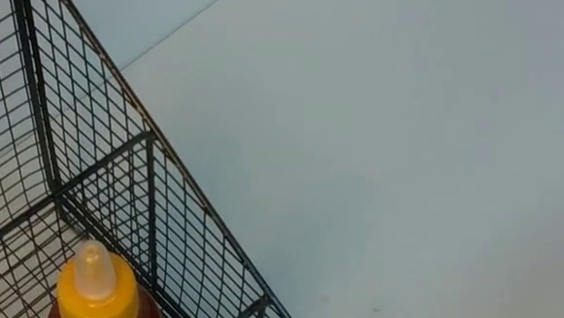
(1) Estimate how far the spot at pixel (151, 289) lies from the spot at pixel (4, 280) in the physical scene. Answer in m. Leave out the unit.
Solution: 0.091
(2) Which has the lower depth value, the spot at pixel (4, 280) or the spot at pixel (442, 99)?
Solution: spot at pixel (4, 280)
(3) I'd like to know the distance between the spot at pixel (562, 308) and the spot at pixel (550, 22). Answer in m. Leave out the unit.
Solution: 0.222
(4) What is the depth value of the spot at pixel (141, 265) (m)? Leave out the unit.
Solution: 0.529
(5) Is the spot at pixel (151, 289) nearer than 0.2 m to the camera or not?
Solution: Nope
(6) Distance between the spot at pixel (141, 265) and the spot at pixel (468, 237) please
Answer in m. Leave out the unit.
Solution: 0.207
